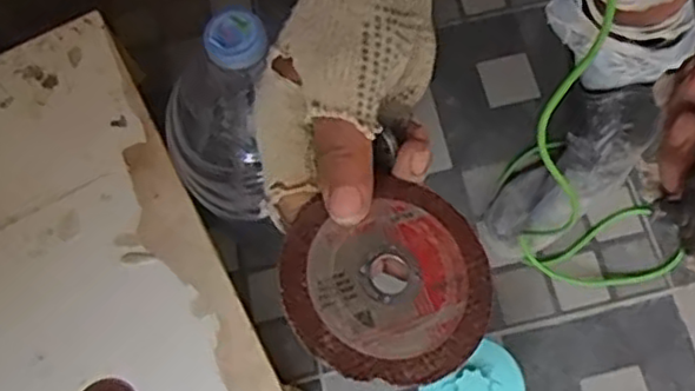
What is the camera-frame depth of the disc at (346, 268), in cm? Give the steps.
Edges: (279, 280), (491, 280)
Real size across the line of sight ~ 8.8 cm
Apparent size = 491 - 279 = 212 px
Focal length ~ 750 px
Depth = focal length * real size / apparent size = 750 * 8.8 / 212 = 31.1 cm
